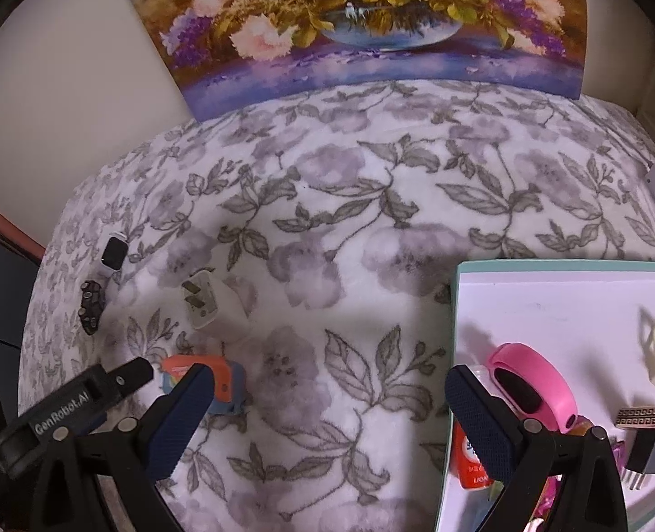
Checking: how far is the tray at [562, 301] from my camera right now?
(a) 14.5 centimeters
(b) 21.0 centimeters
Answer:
a
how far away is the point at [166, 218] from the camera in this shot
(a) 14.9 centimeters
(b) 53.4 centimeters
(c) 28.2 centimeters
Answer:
c
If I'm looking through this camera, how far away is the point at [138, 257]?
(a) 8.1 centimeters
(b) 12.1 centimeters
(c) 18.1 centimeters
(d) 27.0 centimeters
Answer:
d
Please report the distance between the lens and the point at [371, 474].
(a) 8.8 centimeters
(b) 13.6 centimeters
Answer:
b
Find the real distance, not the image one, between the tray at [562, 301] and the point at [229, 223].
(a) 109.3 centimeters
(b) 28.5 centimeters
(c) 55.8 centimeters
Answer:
b
